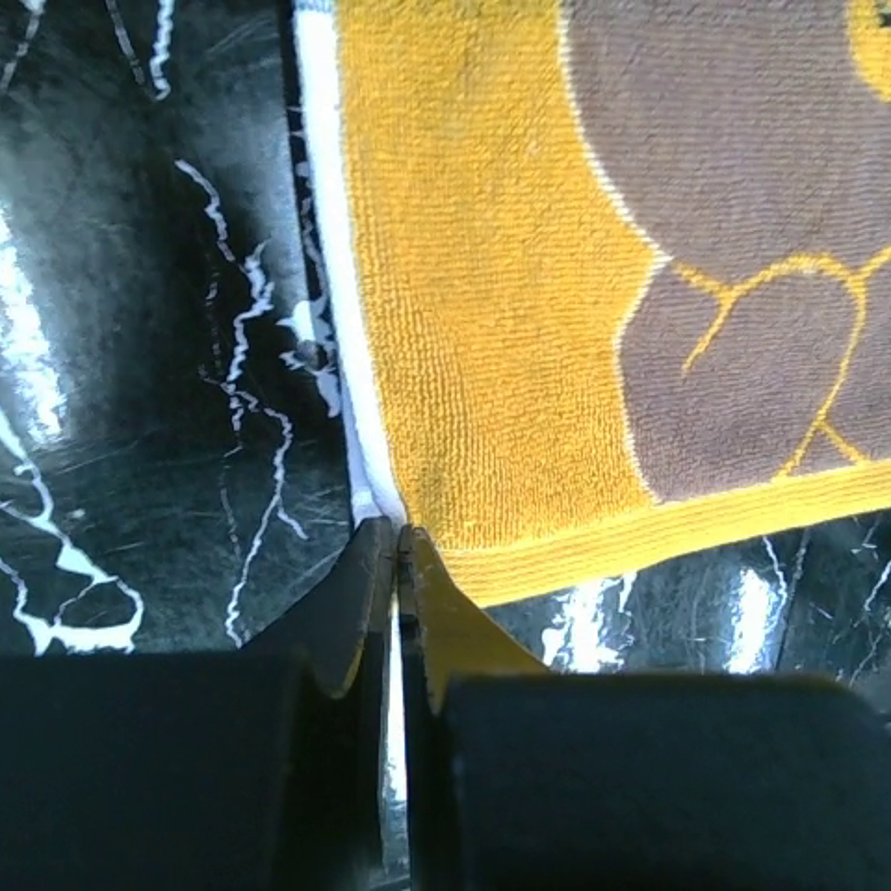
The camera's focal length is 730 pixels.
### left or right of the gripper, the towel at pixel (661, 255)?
right

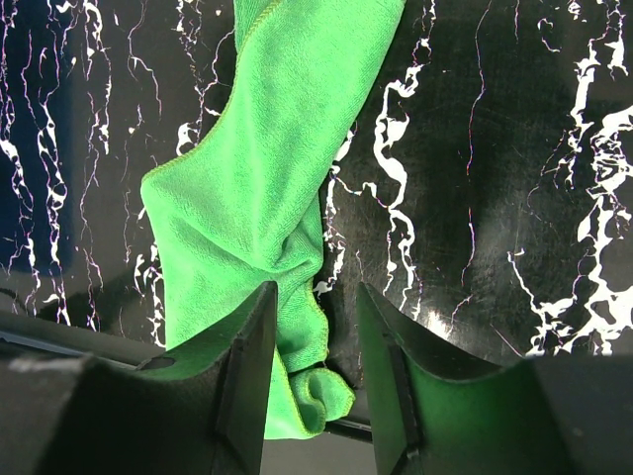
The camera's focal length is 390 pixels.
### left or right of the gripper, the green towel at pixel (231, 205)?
left

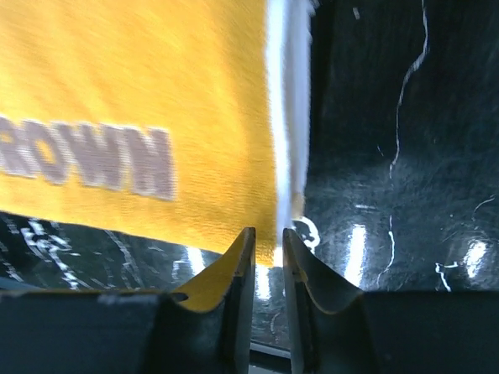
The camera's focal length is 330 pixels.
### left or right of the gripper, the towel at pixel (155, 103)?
left

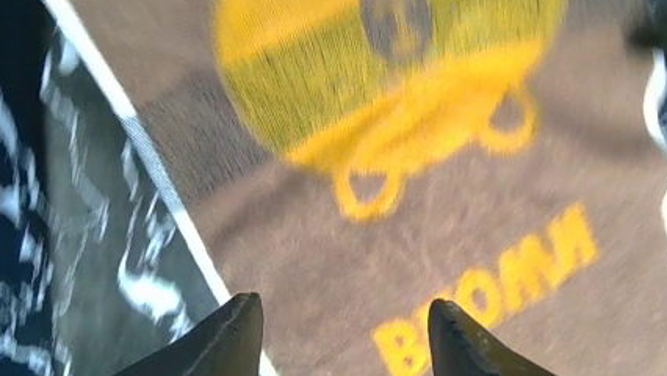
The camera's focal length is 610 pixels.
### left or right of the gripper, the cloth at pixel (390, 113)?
right

